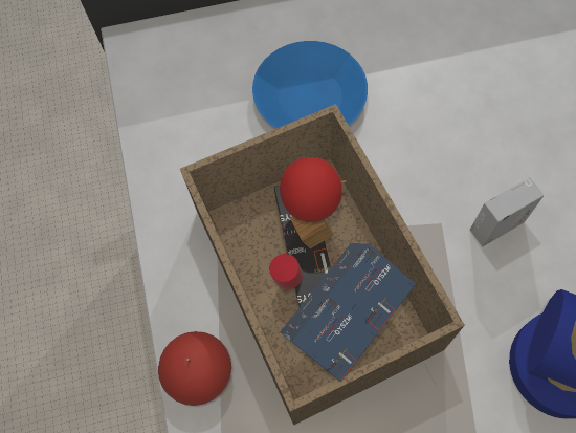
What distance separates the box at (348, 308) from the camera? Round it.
roughly 66 centimetres
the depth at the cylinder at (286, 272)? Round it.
roughly 76 centimetres
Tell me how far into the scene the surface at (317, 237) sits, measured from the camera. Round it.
roughly 78 centimetres
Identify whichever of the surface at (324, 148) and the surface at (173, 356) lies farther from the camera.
the surface at (324, 148)
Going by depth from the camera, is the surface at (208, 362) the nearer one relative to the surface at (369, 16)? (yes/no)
yes
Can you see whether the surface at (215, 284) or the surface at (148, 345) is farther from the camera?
the surface at (148, 345)
